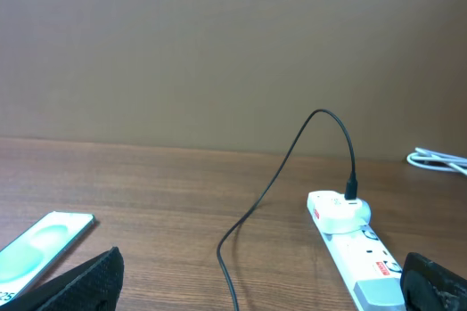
* **TCP move to the phone seen at x=11, y=272 (L/R, U/D, F/B):** 263 millimeters left, 159 millimeters down, 149 millimeters forward
